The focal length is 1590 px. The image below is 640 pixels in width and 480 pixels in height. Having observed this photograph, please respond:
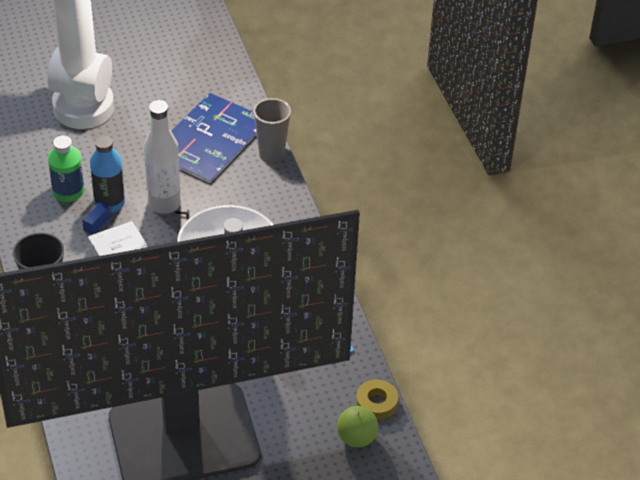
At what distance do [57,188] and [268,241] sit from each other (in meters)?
0.738

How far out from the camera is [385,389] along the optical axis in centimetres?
257.6

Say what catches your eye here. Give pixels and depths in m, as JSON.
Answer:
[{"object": "bottle", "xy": [161, 162], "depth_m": 2.768}]

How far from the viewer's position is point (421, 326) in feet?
12.701

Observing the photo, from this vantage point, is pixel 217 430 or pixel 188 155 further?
pixel 188 155

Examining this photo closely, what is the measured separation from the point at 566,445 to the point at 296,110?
1.286 m

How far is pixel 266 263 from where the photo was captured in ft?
7.455

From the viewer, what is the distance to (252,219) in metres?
2.812

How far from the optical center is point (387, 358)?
379.9 centimetres

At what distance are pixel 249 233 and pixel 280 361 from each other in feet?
0.987

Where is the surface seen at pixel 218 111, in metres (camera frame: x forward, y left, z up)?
(3.035, 0.194, 0.245)

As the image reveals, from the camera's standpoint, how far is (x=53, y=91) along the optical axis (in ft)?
9.796

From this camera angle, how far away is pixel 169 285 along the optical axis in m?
2.250

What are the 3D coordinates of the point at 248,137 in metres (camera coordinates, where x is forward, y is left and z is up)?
(2.988, 0.134, 0.193)

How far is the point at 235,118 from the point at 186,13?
0.346 m

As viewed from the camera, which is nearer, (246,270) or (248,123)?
(246,270)

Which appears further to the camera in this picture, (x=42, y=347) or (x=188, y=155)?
(x=188, y=155)

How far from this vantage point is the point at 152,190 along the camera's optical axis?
2.825m
